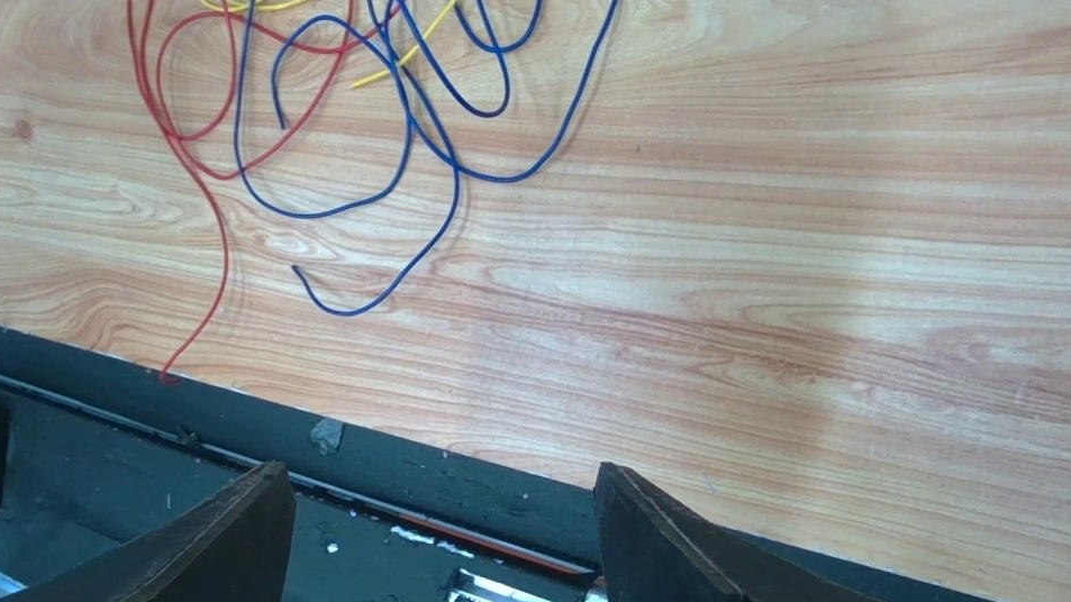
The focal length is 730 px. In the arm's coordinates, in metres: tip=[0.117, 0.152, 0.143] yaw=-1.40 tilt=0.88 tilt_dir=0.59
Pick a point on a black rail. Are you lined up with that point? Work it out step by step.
Black rail: at (156, 422)
Where the gripper would land if lowered straight down: (607, 415)
Error right in the image ≈ -0.261 m
Error up in the image ≈ -0.018 m
Image right, in the arm's axes = (cos(yaw), sin(yaw)) = (cos(-1.40), sin(-1.40)) = (0.170, -0.985)
Image up, in the arm's axes = (-sin(yaw), cos(yaw)) = (0.985, 0.170)
Move = error right × image right + error up × image up = -0.261 × (0.170, -0.985) + (-0.018) × (0.985, 0.170) = (-0.062, 0.254) m
Target = tip + move = (0.117, 0.152) + (-0.062, 0.254) = (0.055, 0.406) m
Length of the move = √((-0.062)² + 0.254²) = 0.261 m
Lined up (within 0.02 m)? 0.261 ≥ 0.02, so no
